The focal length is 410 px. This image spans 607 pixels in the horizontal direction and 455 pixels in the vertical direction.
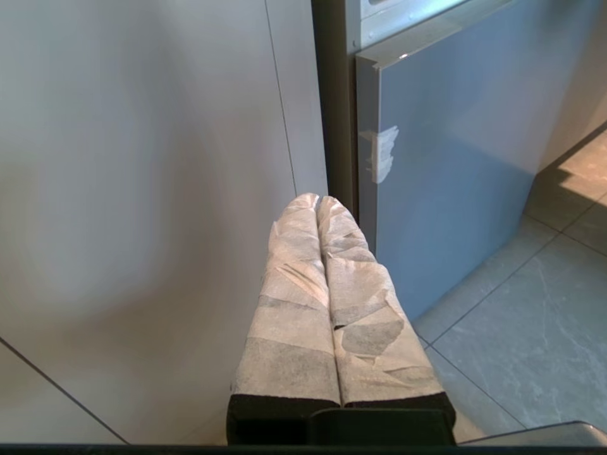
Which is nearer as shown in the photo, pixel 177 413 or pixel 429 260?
pixel 177 413

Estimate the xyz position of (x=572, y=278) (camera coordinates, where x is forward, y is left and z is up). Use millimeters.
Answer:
(1200, -738, -140)

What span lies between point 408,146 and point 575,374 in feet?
2.485

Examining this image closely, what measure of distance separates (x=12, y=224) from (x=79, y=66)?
182 millimetres

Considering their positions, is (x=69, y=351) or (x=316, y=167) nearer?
(x=69, y=351)

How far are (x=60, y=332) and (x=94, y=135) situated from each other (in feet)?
0.909

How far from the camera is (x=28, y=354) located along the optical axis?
0.516 m

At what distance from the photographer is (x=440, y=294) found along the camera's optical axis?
3.788ft

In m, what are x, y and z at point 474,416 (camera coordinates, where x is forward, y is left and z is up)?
(0.974, -0.386, -0.432)

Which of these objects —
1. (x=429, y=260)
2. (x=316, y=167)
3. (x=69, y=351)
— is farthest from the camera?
(x=429, y=260)

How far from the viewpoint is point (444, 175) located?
31.46 inches

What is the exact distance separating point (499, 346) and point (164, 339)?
2.754ft

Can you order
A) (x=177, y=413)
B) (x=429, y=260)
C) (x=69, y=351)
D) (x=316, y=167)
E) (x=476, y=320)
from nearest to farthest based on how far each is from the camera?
(x=69, y=351) < (x=316, y=167) < (x=177, y=413) < (x=429, y=260) < (x=476, y=320)

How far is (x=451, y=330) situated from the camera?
44.23 inches

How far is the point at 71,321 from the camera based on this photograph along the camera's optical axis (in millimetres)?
534

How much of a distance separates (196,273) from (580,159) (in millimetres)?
1459

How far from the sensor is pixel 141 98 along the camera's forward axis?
44.3 cm

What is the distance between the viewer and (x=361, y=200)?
0.736 meters

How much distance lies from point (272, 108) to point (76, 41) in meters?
0.255

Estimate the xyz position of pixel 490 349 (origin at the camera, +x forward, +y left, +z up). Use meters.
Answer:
(1.081, -0.466, -0.307)

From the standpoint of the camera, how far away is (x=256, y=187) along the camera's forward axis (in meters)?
0.624

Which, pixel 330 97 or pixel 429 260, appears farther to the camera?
pixel 429 260

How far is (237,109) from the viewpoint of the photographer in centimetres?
53.2
